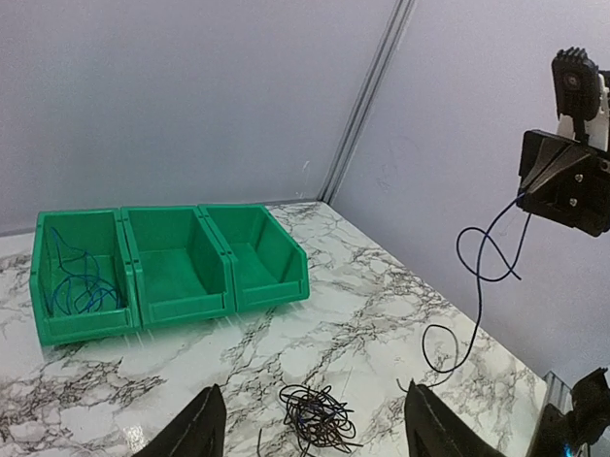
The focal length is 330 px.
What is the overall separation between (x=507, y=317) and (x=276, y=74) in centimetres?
69.4

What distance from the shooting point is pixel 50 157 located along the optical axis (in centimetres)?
39.8

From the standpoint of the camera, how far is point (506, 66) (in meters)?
0.53

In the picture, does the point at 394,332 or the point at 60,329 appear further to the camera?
the point at 394,332

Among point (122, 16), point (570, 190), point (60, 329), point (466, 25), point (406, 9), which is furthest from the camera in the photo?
point (406, 9)

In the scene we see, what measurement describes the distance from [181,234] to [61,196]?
0.744 ft

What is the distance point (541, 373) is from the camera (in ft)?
1.75

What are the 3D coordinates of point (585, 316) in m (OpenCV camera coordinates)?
(0.554, 0.173, 0.468)

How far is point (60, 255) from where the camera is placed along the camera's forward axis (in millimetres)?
379

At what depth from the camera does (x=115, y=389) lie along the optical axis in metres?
0.28

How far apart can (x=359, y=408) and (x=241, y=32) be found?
60.7 cm

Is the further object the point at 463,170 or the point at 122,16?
the point at 463,170

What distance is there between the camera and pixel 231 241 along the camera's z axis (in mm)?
560

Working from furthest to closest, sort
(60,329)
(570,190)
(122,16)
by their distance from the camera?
(122,16)
(60,329)
(570,190)

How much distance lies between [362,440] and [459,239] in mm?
493

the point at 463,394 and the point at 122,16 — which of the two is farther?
the point at 463,394

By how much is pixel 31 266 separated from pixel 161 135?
32.3cm

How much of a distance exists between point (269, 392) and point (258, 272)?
21.9 cm

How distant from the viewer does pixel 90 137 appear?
17.00 inches

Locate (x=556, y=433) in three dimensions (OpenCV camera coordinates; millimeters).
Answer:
(398, 325, 342)

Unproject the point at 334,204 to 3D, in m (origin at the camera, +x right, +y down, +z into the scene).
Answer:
(0.083, -0.068, 0.915)

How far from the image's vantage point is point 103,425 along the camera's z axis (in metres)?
0.24

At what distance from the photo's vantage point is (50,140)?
386mm
